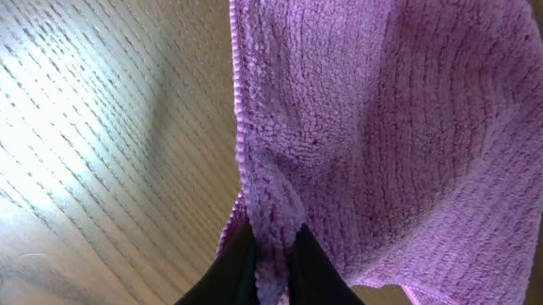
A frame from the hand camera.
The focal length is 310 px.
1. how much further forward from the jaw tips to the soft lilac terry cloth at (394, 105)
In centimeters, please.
Roughly 7.6 cm.
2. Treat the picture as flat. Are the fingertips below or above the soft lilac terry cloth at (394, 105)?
Below.
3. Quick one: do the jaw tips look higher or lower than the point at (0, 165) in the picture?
Lower.
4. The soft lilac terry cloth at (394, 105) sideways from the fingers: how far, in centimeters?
6.2 cm to the right.
